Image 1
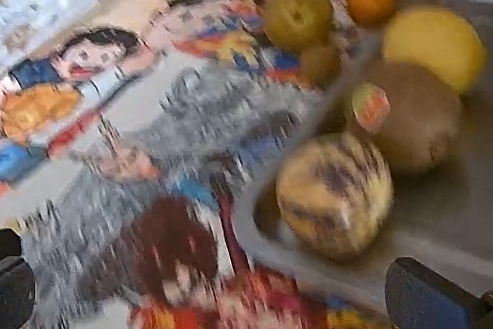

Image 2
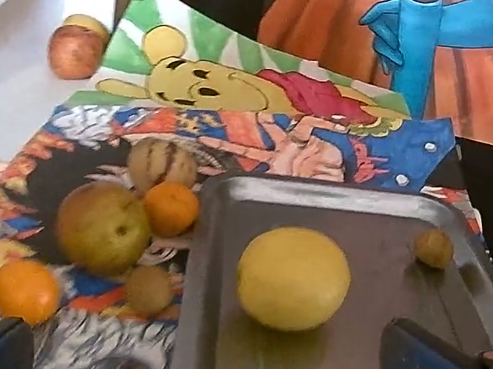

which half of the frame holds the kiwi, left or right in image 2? left
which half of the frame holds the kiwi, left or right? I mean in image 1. right
